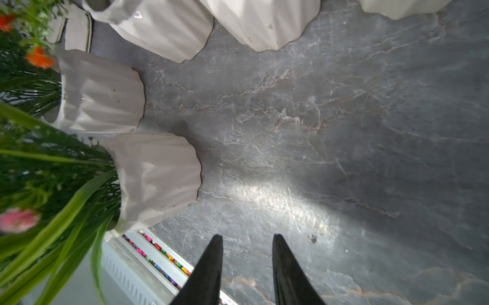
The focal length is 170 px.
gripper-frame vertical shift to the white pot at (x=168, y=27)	up: 109 millimetres
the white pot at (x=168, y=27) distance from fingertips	171 millimetres
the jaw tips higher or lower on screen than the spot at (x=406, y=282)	higher
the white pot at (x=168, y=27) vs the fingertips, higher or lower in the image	higher
